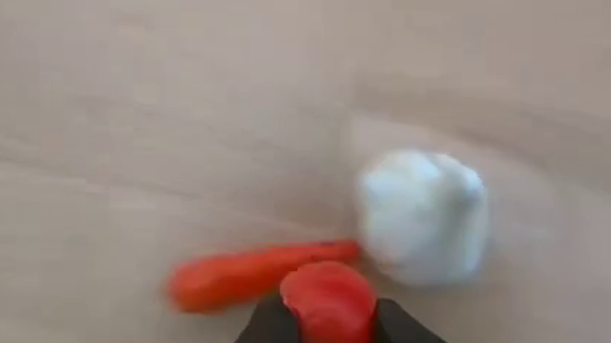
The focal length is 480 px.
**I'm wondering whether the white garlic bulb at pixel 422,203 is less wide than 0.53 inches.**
no

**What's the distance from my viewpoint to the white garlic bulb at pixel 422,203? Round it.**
roughly 5 inches

